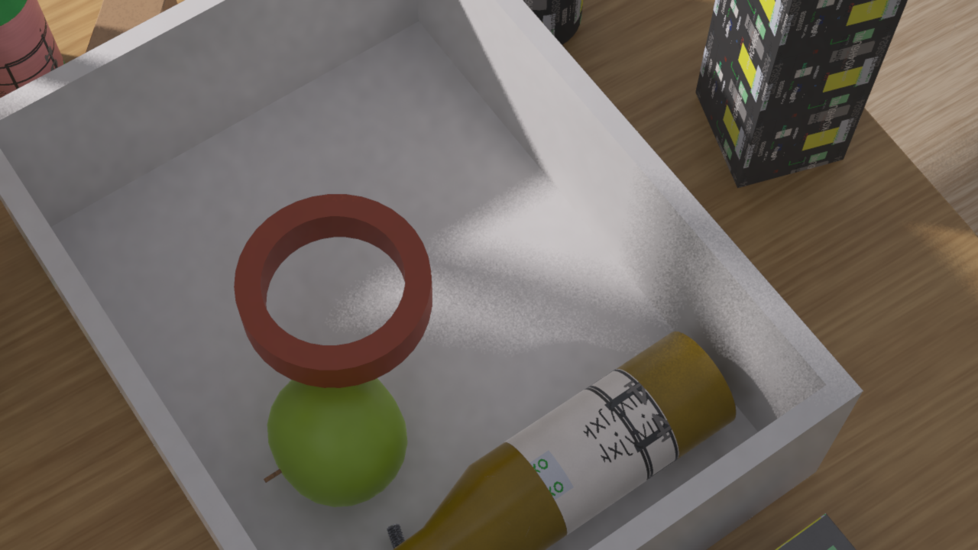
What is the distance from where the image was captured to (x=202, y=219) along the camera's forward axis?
915 millimetres

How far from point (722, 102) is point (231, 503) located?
37.7cm

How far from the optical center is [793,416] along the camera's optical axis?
731 millimetres

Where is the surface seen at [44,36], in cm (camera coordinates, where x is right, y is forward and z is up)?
(-27.2, 91.2, 14.6)

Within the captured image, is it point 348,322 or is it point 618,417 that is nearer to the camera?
point 618,417

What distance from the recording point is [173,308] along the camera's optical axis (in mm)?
888

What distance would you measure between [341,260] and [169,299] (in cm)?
10.5

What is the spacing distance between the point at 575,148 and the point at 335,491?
0.241m

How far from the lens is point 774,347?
2.525 feet

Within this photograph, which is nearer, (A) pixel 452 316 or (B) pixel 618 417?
(B) pixel 618 417

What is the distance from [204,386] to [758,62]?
1.201 feet

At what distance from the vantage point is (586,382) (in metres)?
0.866

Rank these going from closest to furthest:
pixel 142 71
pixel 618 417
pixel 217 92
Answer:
1. pixel 618 417
2. pixel 142 71
3. pixel 217 92

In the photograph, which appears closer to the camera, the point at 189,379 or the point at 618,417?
the point at 618,417

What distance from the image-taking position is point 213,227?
35.94 inches

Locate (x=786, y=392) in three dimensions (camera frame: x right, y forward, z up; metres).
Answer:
(0.157, 0.787, -0.062)

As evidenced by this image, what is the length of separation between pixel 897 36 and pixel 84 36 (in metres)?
1.111

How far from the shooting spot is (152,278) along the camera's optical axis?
35.32 inches

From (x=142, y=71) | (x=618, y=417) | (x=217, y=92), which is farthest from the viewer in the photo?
(x=217, y=92)

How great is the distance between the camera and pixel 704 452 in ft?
2.778

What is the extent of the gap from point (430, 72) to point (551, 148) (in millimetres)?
116

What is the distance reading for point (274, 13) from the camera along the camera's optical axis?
0.883m

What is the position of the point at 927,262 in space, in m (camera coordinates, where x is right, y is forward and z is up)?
(0.266, 0.905, 0.008)
